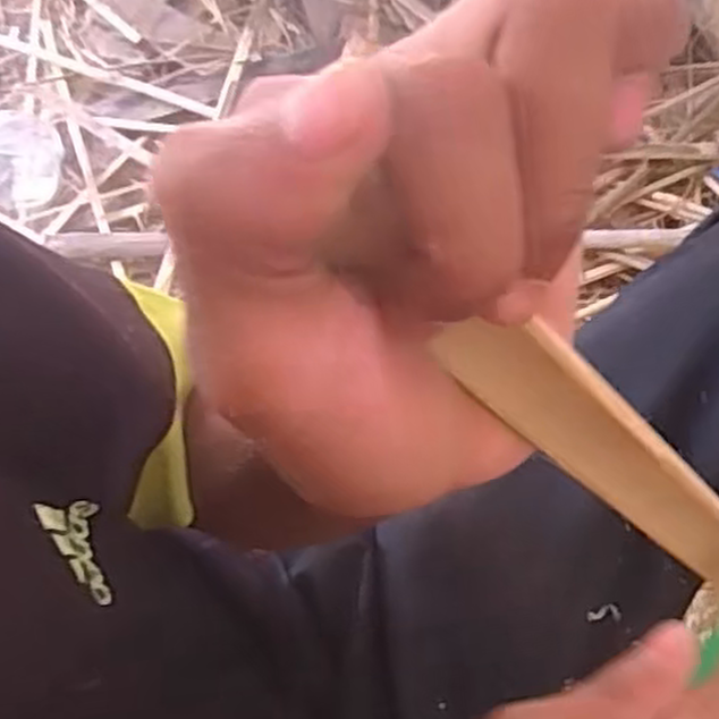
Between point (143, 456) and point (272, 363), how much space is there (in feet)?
0.714

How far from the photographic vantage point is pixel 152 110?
1177mm

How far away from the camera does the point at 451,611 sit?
0.443m

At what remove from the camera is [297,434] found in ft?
0.477

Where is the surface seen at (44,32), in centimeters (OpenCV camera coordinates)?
(-39.7, -42.1, 129.9)

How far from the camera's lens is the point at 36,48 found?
127.2 cm

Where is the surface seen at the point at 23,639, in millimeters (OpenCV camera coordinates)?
(-98, 85, 275)

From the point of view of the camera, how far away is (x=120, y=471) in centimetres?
33.4

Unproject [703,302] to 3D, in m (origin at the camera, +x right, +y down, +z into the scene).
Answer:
(0.165, -0.027, 0.399)

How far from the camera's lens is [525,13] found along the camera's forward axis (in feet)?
0.410

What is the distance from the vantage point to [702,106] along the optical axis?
42.13 inches

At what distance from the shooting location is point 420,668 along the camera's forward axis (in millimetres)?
441

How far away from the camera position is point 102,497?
1.076ft
